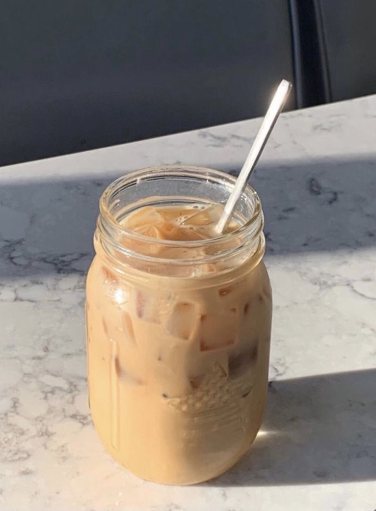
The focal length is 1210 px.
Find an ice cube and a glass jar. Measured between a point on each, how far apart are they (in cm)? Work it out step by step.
Ice cube: pixel (182, 320), depth ≈ 50.1 cm
Glass jar: pixel (177, 331), depth ≈ 50.2 cm
Offset in the image plane ≈ 0.5 cm
Depth offset = 50.2 − 50.1 = 0.1 cm
Total distance = √(offset in the image plane² + depth offset²) = √(0.5² + 0.1²) = 0.5 cm
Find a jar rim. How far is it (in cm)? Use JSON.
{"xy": [182, 173], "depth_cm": 55.7}
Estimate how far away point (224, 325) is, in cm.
50.7
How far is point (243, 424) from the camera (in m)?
0.54
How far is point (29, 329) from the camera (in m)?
0.64
